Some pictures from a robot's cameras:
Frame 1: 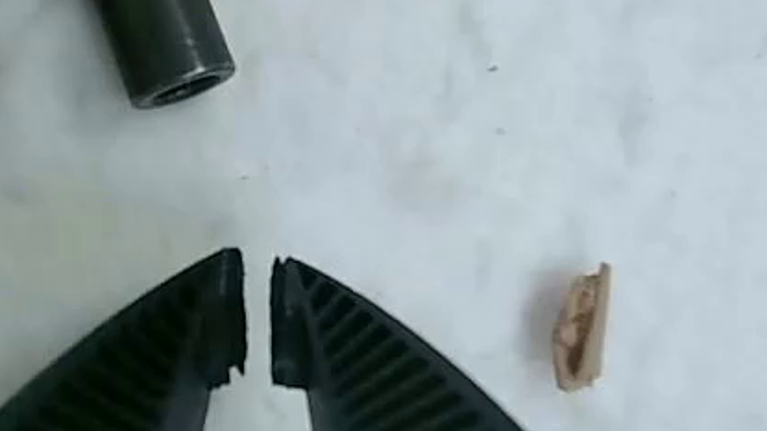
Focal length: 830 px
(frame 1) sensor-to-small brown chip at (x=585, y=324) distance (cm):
14
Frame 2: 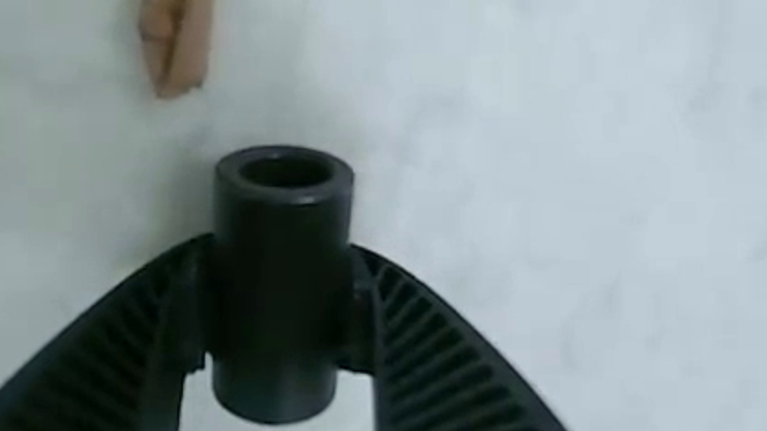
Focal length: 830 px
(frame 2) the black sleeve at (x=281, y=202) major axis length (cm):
4
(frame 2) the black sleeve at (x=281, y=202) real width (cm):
2
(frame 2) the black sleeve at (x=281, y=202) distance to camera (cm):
11
